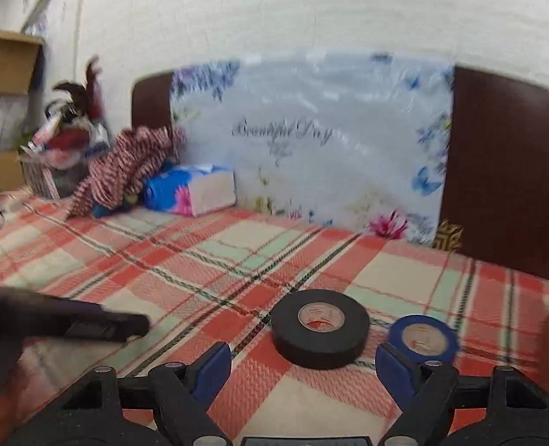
The surface at (446, 414) appears at a camera distance of 6.1 centimeters.
distance from the surface at (517, 100) to the surface at (505, 230) is roughly 16.6 centimeters
Measured in 3D, the distance from the surface at (285, 315) to the surface at (532, 347) is 21.9 centimeters.
